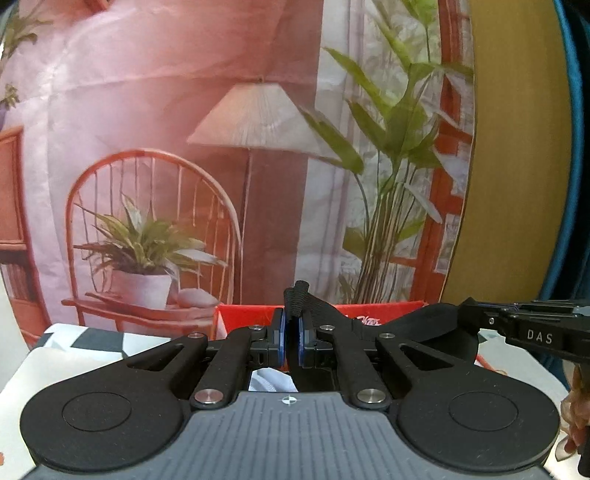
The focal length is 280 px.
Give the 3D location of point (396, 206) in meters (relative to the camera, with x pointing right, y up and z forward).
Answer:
(0.211, 0.081, 0.526)

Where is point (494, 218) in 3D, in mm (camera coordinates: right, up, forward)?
(475, 67, 516)

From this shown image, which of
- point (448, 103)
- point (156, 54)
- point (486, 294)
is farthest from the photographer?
point (486, 294)

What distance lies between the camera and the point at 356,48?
1.348ft

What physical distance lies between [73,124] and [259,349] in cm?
58.1

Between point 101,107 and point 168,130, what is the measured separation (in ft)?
0.527

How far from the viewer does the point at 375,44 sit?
410mm

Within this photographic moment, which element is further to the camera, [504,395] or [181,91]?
[181,91]

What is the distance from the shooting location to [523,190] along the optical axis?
46.0 centimetres

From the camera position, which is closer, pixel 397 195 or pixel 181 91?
pixel 181 91

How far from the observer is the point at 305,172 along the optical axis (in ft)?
1.592

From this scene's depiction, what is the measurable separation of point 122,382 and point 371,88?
54.5 centimetres

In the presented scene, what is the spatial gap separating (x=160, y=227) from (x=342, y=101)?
413 millimetres

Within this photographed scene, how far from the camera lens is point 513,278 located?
1.691 feet

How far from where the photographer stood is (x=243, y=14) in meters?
0.362

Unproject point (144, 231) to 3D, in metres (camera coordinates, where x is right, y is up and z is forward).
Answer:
(-0.285, 0.030, 0.479)

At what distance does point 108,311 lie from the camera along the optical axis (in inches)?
20.72

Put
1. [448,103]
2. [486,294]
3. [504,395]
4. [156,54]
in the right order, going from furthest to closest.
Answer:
[486,294] > [448,103] > [156,54] > [504,395]

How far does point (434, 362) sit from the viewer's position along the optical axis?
0.073 m

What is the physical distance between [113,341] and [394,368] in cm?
48.5

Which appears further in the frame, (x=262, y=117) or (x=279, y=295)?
(x=279, y=295)

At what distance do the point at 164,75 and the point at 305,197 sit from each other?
35.3 centimetres

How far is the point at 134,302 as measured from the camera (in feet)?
1.730
